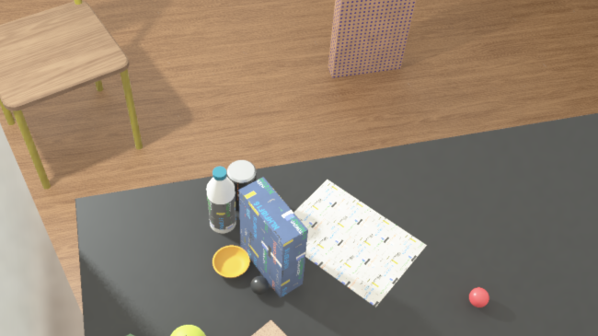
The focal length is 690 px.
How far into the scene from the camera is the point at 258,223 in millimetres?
1410

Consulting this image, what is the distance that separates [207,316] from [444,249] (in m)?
0.57

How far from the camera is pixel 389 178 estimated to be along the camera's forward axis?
174.0 cm

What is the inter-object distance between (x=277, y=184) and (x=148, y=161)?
3.907ft

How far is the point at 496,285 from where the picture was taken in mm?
1559

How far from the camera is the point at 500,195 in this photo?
67.79 inches

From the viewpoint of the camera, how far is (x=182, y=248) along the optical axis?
1.58 m

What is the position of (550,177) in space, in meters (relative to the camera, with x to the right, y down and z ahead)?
(0.653, 0.024, 1.767)

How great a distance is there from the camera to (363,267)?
157.3 centimetres

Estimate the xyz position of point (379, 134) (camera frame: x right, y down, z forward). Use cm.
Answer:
(34.2, -14.0, 291.7)

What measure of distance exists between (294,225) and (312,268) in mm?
227

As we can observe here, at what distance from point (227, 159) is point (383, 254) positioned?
4.299 feet

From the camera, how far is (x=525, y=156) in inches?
71.12

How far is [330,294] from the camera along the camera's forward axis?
5.010ft
